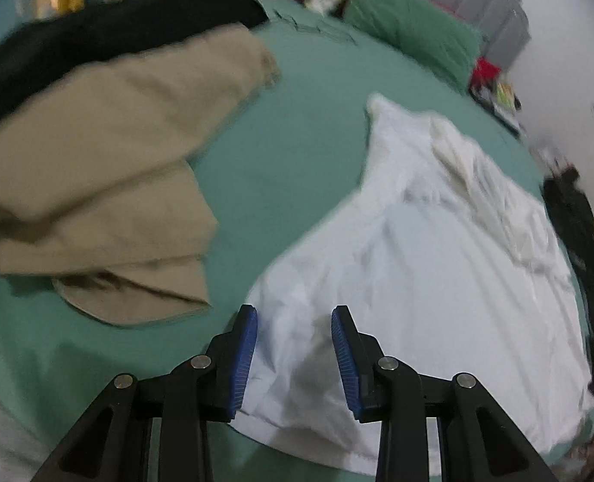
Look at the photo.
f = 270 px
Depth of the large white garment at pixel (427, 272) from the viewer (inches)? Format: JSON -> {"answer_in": 6.9}
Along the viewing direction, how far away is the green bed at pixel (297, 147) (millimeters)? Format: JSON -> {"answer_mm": 211}
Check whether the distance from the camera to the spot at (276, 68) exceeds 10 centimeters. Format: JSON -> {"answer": true}
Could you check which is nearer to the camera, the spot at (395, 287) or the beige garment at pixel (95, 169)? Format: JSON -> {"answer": "beige garment at pixel (95, 169)"}
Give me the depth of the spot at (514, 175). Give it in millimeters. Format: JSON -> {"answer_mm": 497}
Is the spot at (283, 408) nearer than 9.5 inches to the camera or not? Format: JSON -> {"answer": true}
